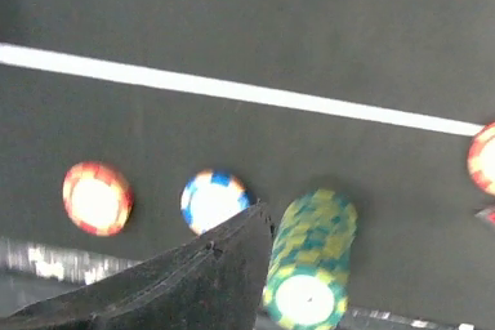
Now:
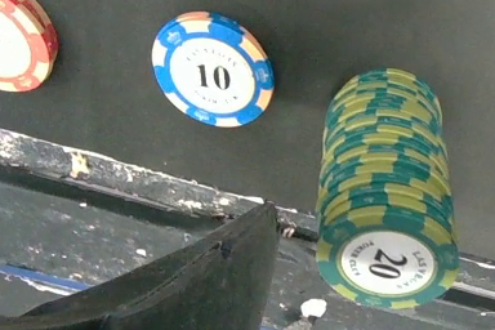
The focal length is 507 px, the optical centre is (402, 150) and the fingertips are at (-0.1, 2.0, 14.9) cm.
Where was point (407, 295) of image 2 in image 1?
[321, 322]
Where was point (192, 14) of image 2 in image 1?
[202, 172]
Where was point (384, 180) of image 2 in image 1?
[297, 251]
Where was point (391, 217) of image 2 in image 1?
[296, 270]
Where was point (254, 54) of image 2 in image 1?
[238, 189]
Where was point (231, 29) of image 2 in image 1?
[224, 176]
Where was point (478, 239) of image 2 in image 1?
[407, 301]
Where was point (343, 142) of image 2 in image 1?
[280, 235]
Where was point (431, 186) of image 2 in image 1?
[324, 251]
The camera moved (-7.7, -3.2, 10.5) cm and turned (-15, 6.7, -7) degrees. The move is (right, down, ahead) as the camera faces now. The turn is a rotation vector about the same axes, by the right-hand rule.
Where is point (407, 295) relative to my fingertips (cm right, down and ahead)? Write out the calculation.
Same point in image 1: (321, 322)
Lens distortion: small
With the camera's turn undone = (321, 322) rotated by (15, -6.7, 7) degrees = (252, 172)
Parallax in x = 252 - 407 = -155 px
Pixels from centre = 252 - 402 = -150 px
Depth = (focal length * move right - pixels from centre * move ahead) / parallax = (507 * (-7.7) - (-150) * 10.5) / (-155) = (-3903.9 - (-1575)) / (-155) = -2328.9 / (-155) = 15.0 cm
Right of the camera = (x - centre x) * depth / focal length = (407 - 402) * 15.0 / 507 = 0.1 cm
Down from the camera = (y - centre y) * depth / focal length = (295 - 150) * 15.0 / 507 = 4.3 cm
Offset = (right, down, depth) - fingertips = (0.1, 4.3, 15.0) - (-0.1, 2.0, 14.9) = (0.2, 2.3, 0.1) cm
Between the fingers? maybe
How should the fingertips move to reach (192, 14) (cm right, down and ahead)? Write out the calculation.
Same point in image 1: (202, 172)
Lens distortion: small
With the camera's turn undone = (202, 172) rotated by (15, -6.7, 7) degrees = (129, 4)
Parallax in x = 129 - 192 = -63 px
Pixels from centre = 129 - 402 = -273 px
Depth = (focal length * move right - pixels from centre * move ahead) / parallax = (507 * (-7.7) - (-273) * 10.5) / (-63) = (-3903.9 - (-2866.5)) / (-63) = -1037.4 / (-63) = 16.5 cm
Right of the camera = (x - centre x) * depth / focal length = (192 - 402) * 16.5 / 507 = -6.8 cm
Down from the camera = (y - centre y) * depth / focal length = (14 - 150) * 16.5 / 507 = -4.4 cm
Offset = (right, down, depth) - fingertips = (-6.8, -4.4, 16.5) - (-0.1, 2.0, 14.9) = (-6.7, -6.4, 1.6) cm
Between the fingers? no
